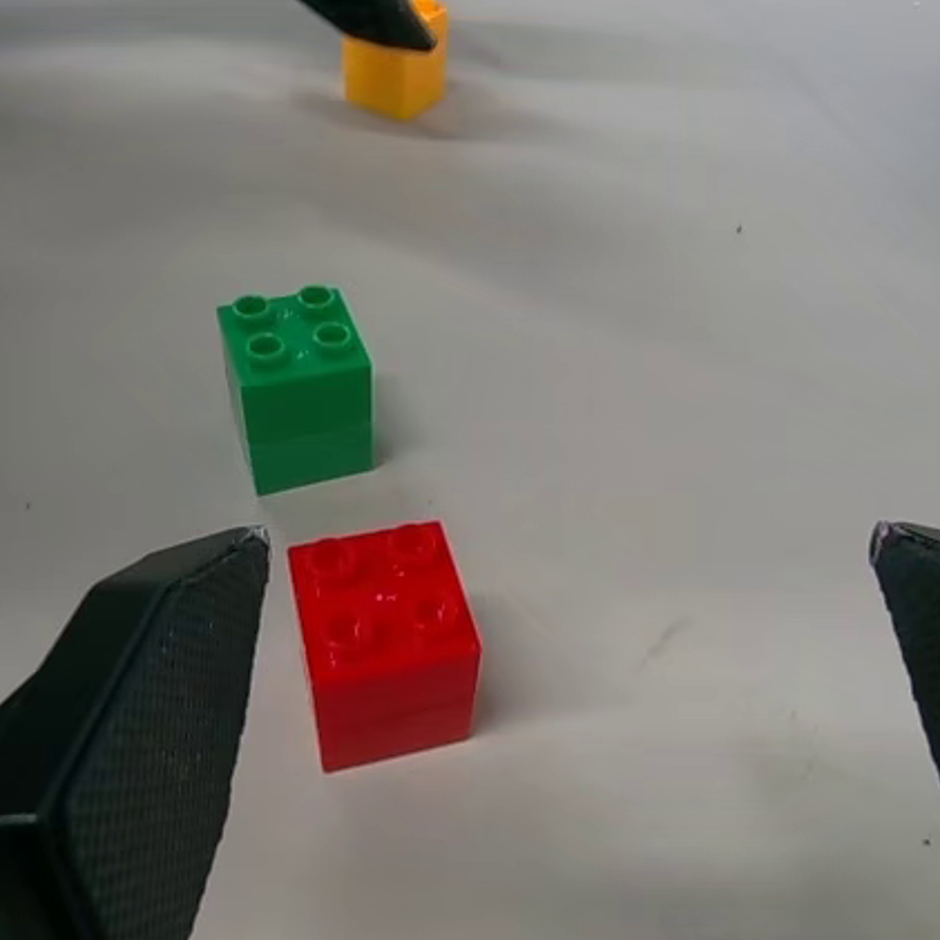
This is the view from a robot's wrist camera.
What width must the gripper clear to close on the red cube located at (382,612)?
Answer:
Around 28 mm
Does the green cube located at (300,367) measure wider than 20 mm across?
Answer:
Yes
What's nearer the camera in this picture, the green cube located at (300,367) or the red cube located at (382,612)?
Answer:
The red cube
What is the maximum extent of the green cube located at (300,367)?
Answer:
Around 44 mm
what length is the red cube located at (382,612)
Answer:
Around 42 mm
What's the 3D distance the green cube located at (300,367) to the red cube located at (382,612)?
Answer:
Around 65 mm
